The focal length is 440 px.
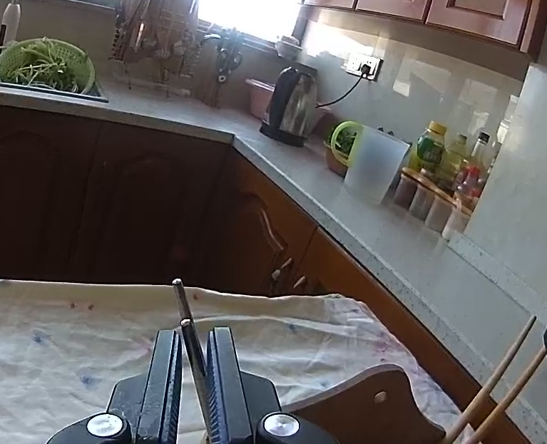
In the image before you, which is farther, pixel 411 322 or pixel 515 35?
pixel 515 35

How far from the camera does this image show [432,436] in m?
0.217

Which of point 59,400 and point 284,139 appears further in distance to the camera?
point 284,139

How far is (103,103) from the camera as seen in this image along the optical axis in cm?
105.1

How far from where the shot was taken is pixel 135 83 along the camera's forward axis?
1396 millimetres

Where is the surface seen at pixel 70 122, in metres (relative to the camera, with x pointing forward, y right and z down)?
(0.980, -0.491, -0.249)

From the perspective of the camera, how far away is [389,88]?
1477 mm

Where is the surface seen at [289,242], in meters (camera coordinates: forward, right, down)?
(0.938, 0.035, 0.043)

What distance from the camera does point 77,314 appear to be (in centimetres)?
38.1

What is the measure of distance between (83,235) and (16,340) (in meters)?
0.867

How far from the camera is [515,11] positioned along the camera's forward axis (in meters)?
0.769

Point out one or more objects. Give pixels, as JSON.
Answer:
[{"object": "metal chopsticks", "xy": [186, 326]}]

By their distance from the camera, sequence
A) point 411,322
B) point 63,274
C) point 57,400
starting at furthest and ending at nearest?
point 63,274 > point 411,322 > point 57,400

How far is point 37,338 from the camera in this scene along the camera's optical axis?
0.341 m

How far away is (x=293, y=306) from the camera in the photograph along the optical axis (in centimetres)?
54.5

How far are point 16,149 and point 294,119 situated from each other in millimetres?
808

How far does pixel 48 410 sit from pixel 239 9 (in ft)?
5.976

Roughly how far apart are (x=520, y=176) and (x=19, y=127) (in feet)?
3.771
